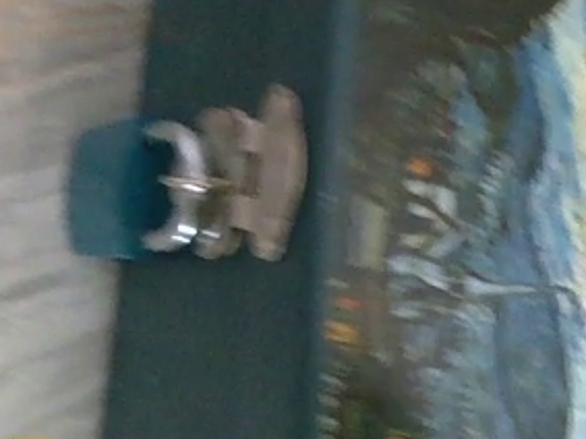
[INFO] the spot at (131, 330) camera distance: 150 millimeters
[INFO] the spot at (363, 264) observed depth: 100 millimeters
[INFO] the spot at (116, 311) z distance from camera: 157 millimeters
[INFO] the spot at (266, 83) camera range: 114 millimeters
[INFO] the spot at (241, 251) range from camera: 115 millimeters
